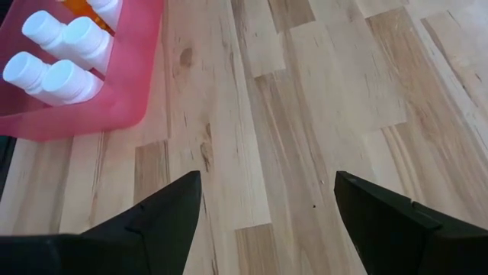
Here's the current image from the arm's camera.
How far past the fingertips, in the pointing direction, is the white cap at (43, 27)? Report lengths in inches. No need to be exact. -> 8 in
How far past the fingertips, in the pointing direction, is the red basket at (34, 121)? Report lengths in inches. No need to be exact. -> 6 in
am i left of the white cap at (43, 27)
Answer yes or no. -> no
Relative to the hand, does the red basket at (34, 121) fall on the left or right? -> left
